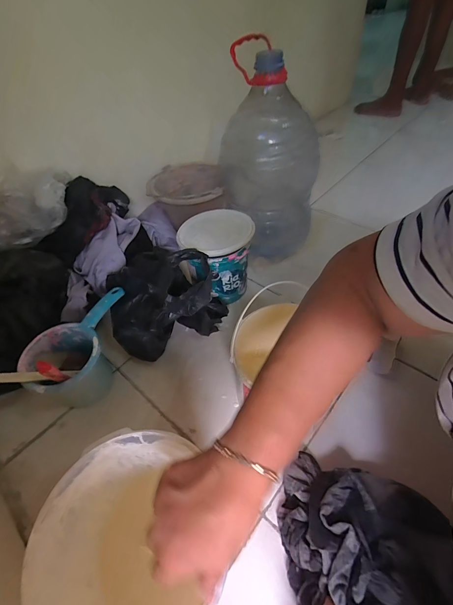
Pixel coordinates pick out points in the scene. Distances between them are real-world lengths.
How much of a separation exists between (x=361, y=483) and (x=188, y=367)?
35.7cm

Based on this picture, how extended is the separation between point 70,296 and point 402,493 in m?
0.692

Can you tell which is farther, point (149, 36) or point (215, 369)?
point (149, 36)

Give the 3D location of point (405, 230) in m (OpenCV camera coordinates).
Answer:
(0.147, -0.059, 0.242)

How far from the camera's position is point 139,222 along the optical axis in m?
0.751

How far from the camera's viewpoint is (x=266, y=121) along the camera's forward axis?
603mm

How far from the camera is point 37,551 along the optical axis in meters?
0.308

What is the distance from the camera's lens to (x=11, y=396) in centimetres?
61.4

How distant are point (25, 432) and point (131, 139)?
108.9 cm

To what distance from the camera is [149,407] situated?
57.9 cm

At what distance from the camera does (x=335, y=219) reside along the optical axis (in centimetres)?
94.5

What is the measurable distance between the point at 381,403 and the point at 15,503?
65.4 centimetres

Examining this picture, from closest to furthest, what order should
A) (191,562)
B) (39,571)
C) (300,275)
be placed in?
1. (191,562)
2. (39,571)
3. (300,275)

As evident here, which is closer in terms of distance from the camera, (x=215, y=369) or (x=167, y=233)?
(x=215, y=369)

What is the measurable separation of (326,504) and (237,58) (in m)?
0.785

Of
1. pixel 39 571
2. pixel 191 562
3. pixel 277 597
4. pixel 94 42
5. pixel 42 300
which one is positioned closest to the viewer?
pixel 191 562

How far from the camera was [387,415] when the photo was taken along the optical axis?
531mm

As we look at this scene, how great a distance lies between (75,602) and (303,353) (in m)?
0.370

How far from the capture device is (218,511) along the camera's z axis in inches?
8.97

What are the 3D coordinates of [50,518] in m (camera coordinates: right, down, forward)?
(-0.198, 0.243, 0.332)

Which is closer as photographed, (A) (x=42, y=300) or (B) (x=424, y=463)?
(B) (x=424, y=463)

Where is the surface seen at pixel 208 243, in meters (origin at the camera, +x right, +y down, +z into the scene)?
(-0.039, -0.127, 0.638)

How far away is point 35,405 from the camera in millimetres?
596
